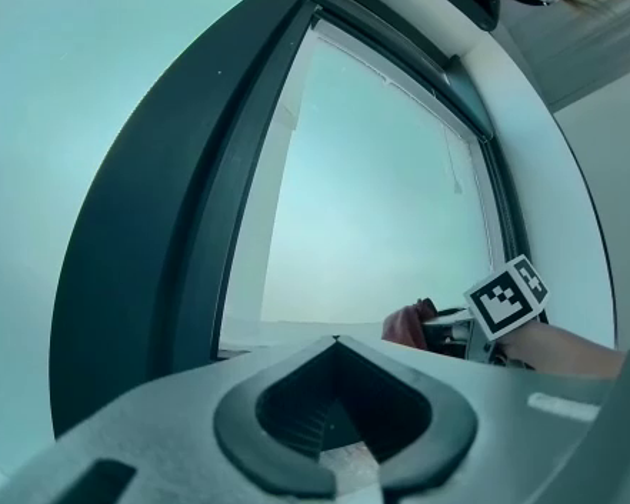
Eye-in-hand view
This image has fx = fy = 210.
[request] Compare the depth of the spot at pixel (395,182) and the spot at pixel (286,271); which is closer to the camera?
[reply] the spot at pixel (286,271)
[request] From this vantage point, how far off is the spot at pixel (300,209), in cm?
[reply] approx. 33.6 centimeters
[request] Now determine: the spot at pixel (493,122) or the spot at pixel (315,96), which is farther from the camera?
[reply] the spot at pixel (493,122)
[request] Say how far the spot at pixel (395,182) is from the spot at pixel (330,69). Give it in cm.
[reply] approx. 35.1 centimeters
[request] I'd like the distance from the camera to the spot at pixel (243,301). Give it in cm.
[reply] approx. 27.1 centimeters
[request] What distance is the spot at pixel (330,69) from the camera at, in cm?
[reply] approx. 45.3 centimeters
[request] Please compute the straight-line distance between the spot at pixel (300,209) and the spot at pixel (493,122). Give it in cm.
[reply] approx. 97.9 centimeters
